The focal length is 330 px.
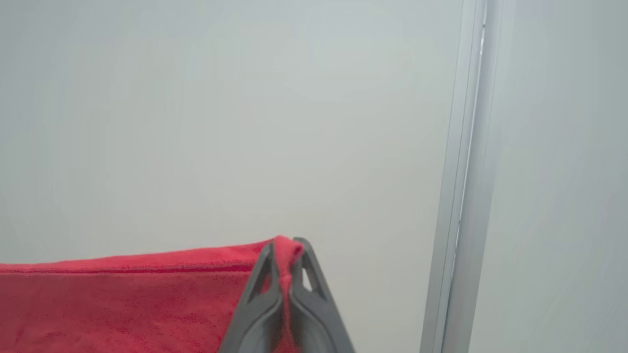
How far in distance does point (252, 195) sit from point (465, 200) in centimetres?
27.7

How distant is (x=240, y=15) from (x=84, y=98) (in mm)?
293

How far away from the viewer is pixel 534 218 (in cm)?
39.9

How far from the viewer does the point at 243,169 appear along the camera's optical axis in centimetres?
48.2

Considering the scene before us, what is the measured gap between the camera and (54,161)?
0.54 metres

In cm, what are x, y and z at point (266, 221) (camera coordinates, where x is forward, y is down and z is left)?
(43.9, 6.0, 6.4)

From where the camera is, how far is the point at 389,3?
1.453 ft

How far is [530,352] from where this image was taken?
413mm

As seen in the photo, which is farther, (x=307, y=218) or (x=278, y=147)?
(x=278, y=147)

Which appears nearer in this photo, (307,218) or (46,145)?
(307,218)

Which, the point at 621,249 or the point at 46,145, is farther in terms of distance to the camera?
the point at 46,145

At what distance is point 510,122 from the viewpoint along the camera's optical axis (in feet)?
1.38

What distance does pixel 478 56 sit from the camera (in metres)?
0.43

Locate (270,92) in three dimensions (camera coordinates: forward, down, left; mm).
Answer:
(464, -113, 61)

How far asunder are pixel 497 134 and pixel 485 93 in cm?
5.2

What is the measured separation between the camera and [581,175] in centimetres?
39.4

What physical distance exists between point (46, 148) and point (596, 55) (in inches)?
31.15
